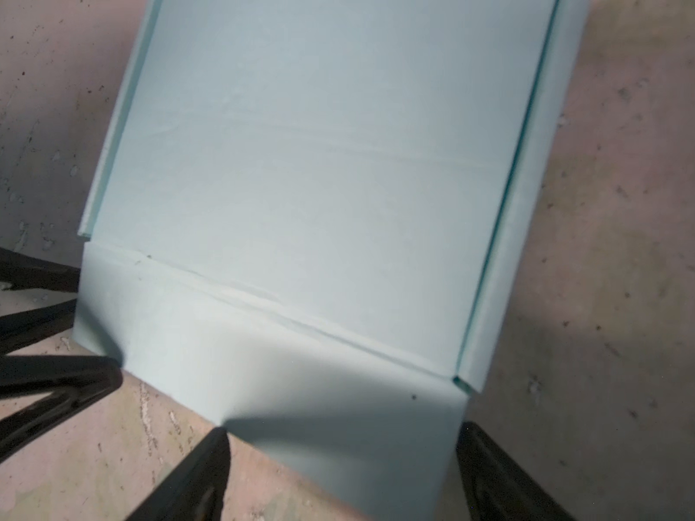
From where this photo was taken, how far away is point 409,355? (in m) 0.075
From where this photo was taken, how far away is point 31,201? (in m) 0.197
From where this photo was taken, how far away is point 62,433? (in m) 0.160
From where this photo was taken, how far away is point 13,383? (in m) 0.086
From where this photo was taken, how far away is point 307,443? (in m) 0.082
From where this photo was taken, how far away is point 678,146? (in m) 0.100
